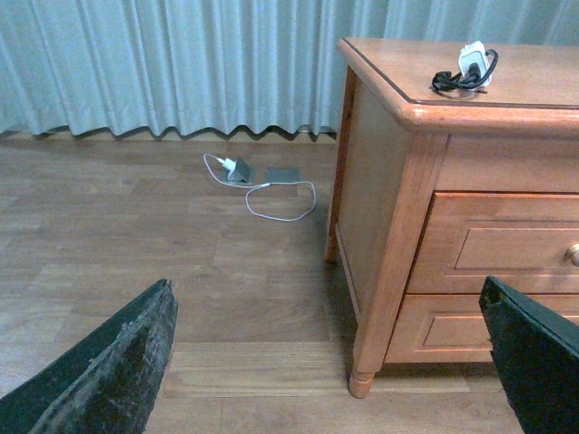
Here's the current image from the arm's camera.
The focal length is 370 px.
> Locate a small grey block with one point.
(280,174)
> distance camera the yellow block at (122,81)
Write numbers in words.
Not found.
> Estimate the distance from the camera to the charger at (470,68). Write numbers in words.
Thirty-six centimetres.
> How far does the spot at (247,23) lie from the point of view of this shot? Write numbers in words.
One hundred forty centimetres.
